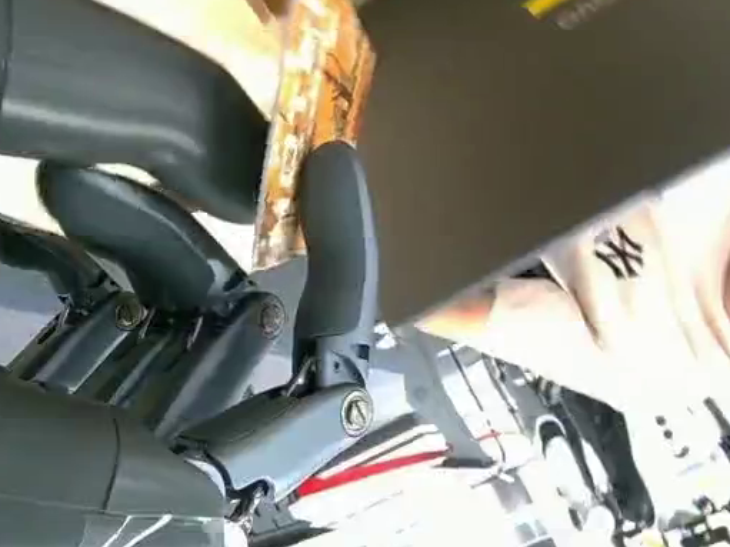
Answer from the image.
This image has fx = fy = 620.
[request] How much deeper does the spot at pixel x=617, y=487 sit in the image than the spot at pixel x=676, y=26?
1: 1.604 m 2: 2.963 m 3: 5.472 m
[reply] 1
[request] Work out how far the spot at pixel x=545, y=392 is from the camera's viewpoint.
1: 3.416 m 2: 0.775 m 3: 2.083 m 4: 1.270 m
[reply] 3
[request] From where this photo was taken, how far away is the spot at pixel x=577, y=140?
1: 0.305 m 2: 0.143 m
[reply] 1
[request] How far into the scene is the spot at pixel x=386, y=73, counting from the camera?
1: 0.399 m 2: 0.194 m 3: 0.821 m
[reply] 1
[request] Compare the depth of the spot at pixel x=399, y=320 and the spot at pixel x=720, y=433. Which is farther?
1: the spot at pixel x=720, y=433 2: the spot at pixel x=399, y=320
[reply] 1
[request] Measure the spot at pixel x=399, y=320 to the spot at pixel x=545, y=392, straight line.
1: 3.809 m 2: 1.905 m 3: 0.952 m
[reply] 2
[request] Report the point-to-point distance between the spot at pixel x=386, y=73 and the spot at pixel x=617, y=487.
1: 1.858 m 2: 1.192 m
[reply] 1
